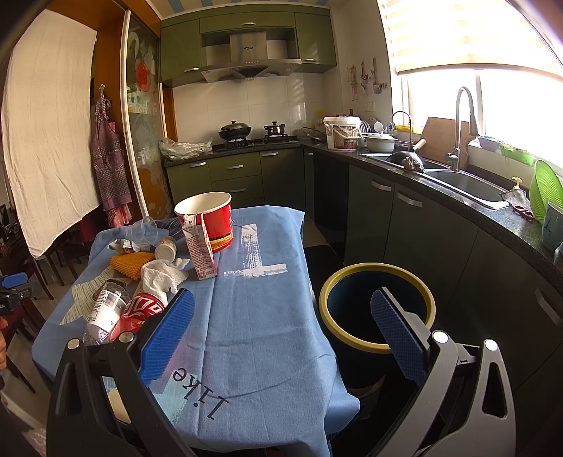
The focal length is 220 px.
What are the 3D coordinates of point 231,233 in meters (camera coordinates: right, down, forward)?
(-0.110, 0.004, 0.484)

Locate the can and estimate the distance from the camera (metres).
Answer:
[143, 309], 0.245 metres

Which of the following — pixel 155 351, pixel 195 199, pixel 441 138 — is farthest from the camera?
pixel 441 138

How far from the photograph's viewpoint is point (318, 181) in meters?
1.634

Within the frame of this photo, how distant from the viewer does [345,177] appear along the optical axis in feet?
3.822

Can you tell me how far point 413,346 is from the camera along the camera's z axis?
0.211 ft

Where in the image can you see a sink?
(465, 183)

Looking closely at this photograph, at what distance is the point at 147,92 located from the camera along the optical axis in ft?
4.236

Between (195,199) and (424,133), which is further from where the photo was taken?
(424,133)

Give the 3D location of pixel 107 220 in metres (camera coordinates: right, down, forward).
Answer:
(-1.353, -0.093, 1.310)

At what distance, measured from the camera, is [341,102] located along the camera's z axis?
1.840 meters

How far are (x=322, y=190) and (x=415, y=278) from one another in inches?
49.94

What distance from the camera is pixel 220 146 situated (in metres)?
2.039

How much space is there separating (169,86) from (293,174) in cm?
169.0

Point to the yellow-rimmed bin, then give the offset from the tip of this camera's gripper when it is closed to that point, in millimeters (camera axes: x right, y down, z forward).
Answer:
(352, 304), offset (172, 138, 348)

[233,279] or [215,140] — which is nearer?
[233,279]

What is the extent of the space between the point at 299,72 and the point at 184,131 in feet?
4.820

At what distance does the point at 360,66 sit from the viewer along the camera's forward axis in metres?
1.425

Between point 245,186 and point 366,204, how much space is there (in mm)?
1239

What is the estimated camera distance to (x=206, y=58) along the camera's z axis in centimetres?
166.6
